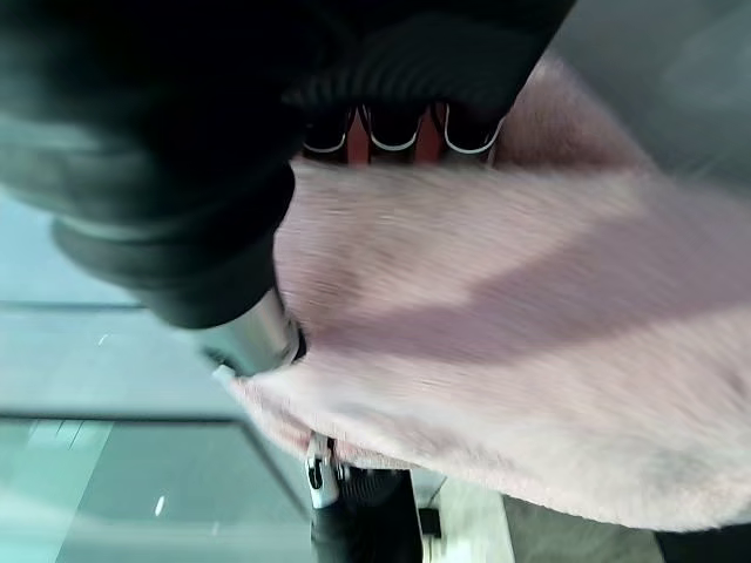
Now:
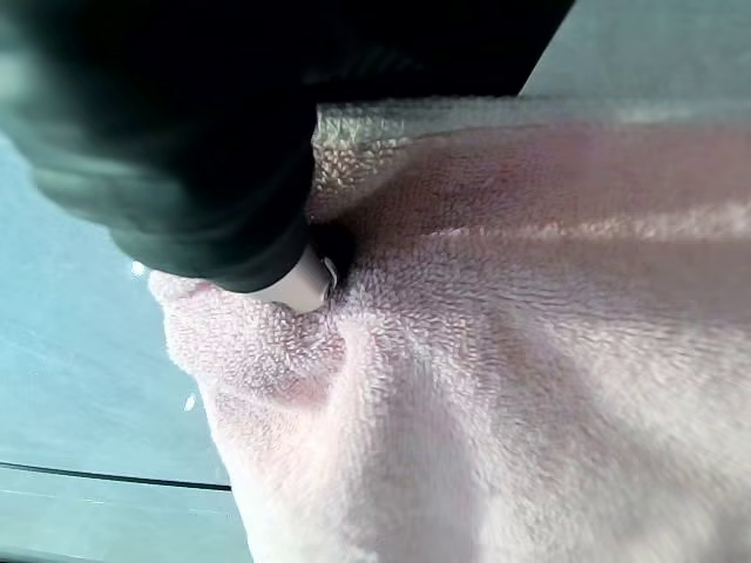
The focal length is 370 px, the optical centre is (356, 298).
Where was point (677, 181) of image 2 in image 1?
out of view
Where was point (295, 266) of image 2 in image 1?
moved
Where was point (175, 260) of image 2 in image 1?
on the gripper
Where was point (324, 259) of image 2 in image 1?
moved
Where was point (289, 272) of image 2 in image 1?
moved
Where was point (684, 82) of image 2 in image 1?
out of view
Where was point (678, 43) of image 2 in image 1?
out of view
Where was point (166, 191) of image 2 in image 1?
on the gripper
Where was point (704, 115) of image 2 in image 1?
out of view
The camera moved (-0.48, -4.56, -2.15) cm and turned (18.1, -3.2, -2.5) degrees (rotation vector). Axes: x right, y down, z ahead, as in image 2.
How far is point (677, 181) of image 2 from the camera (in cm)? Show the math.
Same point in image 1: out of view, so can't triangulate
Depth ≈ 11.9 cm
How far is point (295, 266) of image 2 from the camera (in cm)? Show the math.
Same point in image 1: it moved, so can't triangulate
Depth ≈ 9.2 cm
